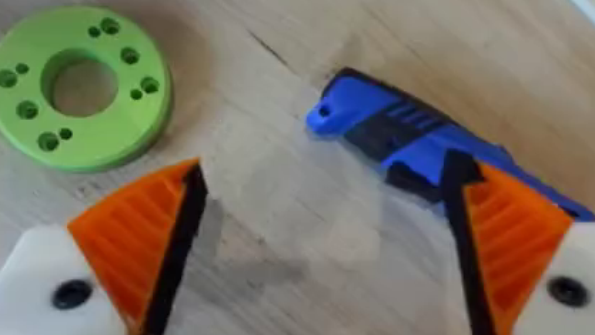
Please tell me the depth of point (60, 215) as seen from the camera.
Approx. 0.279 m
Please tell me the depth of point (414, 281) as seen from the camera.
Approx. 0.309 m
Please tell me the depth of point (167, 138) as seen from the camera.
Approx. 0.300 m
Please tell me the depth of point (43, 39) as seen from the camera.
Approx. 0.279 m
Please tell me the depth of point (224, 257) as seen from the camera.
Approx. 0.290 m
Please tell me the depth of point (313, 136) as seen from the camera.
Approx. 0.319 m
